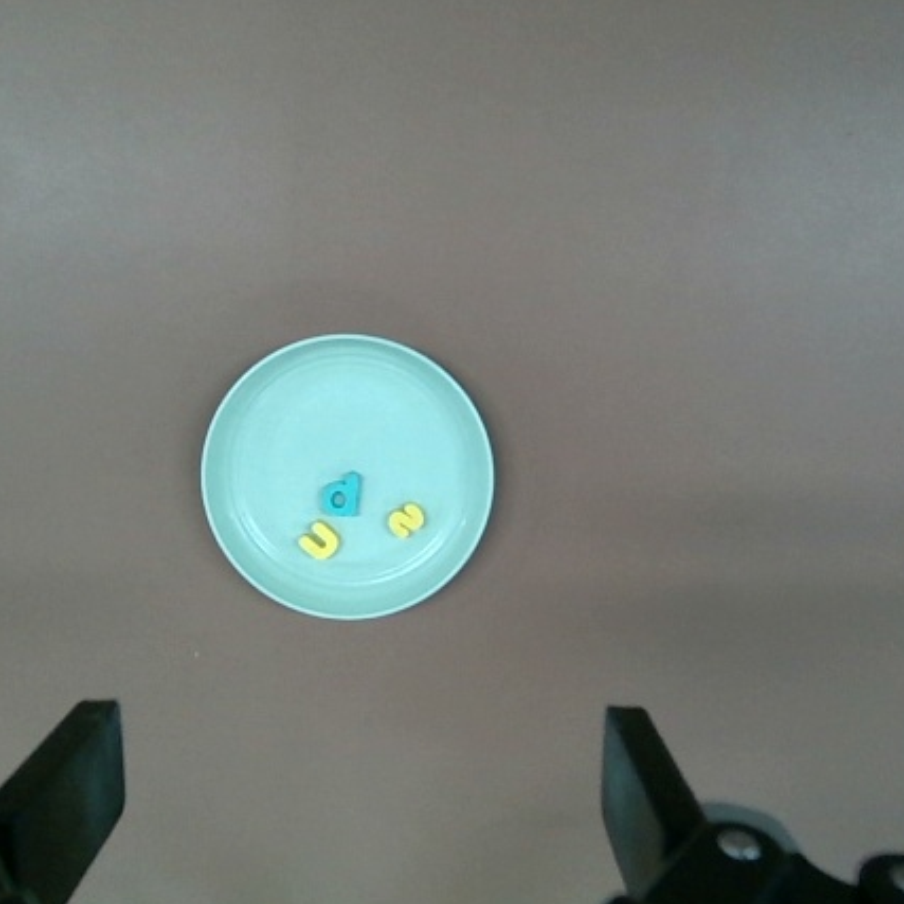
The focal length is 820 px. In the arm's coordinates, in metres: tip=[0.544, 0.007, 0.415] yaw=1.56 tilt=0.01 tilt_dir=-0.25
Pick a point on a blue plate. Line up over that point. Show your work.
Blue plate: pixel (350, 435)
Going straight down, the gripper lands at: (404, 439)
Error right in the image ≈ -0.037 m
Error up in the image ≈ 0.004 m
Image right, in the arm's axes = (cos(yaw), sin(yaw)) = (cos(1.56), sin(1.56)) = (0.011, 1.000)
Image up, in the arm's axes = (-sin(yaw), cos(yaw)) = (-1.000, 0.011)
Move = error right × image right + error up × image up = -0.037 × (0.011, 1.000) + 0.004 × (-1.000, 0.011) = (-0.004, -0.037) m
Target = tip + move = (0.544, 0.007) + (-0.004, -0.037) = (0.540, -0.030) m
Length of the move = √((-0.004)² + (-0.037)²) = 0.037 m
Lined up already (within 0.02 m)? 0.037 ≥ 0.02, so no
